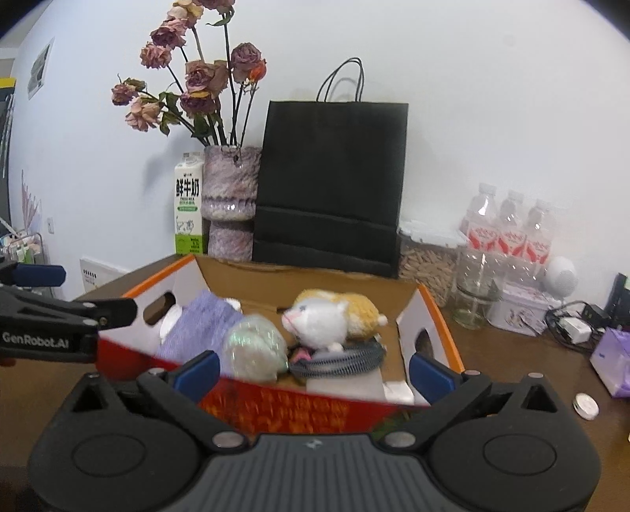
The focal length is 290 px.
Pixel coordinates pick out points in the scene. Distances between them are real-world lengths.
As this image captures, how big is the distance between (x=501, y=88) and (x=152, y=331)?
0.696 metres

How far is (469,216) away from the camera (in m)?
0.464

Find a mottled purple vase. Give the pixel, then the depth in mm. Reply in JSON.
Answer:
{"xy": [230, 196], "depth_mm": 513}

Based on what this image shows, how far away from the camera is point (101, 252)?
2.980 feet

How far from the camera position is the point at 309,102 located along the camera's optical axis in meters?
0.432

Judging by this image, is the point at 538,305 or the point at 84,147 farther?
the point at 84,147

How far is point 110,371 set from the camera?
0.208 meters

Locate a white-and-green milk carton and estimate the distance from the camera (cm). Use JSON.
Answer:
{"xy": [188, 205], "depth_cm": 57.9}

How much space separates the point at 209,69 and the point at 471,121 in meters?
0.473

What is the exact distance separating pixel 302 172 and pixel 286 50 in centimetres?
32.2

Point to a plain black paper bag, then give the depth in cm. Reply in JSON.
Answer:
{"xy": [330, 189], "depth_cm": 46.5}

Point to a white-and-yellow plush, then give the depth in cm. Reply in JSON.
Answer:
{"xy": [326, 315], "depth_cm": 26.9}

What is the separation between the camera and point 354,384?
216 mm

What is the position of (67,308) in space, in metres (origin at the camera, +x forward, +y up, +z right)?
(0.110, -0.012, -0.128)

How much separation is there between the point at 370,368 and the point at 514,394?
0.551 ft

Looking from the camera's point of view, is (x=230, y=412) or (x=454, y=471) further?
(x=230, y=412)

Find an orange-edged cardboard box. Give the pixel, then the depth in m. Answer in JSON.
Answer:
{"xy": [436, 316], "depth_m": 0.291}

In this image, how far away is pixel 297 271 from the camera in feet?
1.274

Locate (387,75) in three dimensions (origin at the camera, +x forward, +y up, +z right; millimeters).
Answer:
(451, 408, 139)

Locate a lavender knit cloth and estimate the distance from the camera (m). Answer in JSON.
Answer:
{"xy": [196, 327], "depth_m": 0.287}

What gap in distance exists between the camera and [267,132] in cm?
46.6

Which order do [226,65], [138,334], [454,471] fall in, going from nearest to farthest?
[454,471] < [138,334] < [226,65]

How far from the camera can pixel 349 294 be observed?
0.355m
